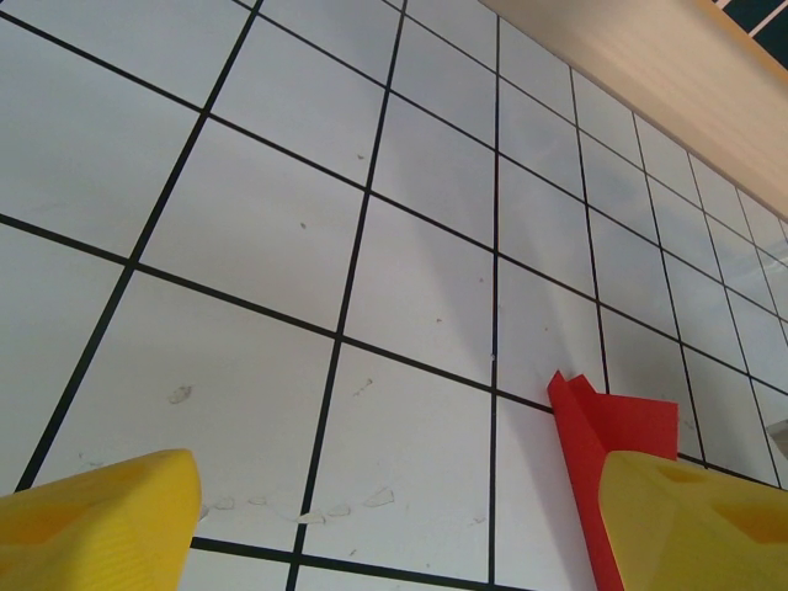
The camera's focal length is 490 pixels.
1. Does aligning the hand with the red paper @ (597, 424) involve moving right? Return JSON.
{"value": true}
